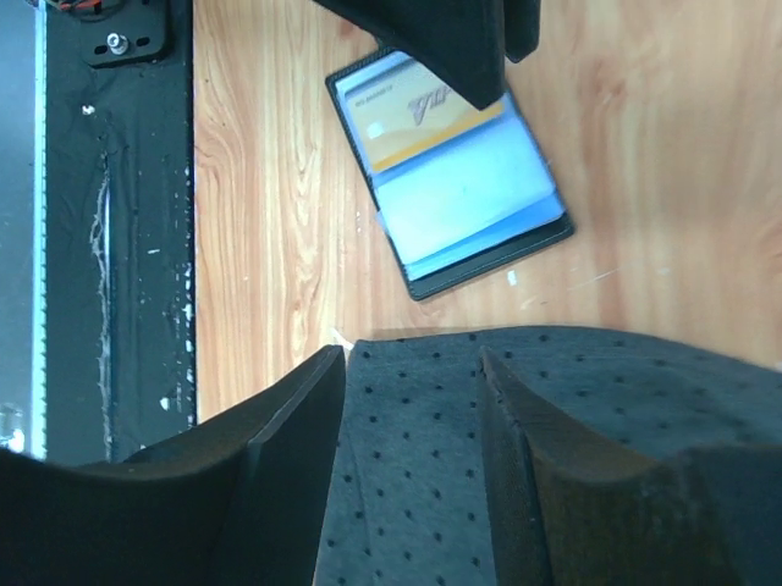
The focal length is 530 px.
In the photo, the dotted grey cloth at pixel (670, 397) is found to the right of the gripper.
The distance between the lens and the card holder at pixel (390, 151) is 0.317 m.
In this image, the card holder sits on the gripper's left.
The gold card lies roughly 0.212 m from the fingertips.
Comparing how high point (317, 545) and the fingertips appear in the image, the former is lower.
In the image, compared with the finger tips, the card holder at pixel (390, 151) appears higher.
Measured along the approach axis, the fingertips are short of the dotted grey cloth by 0.055 m.
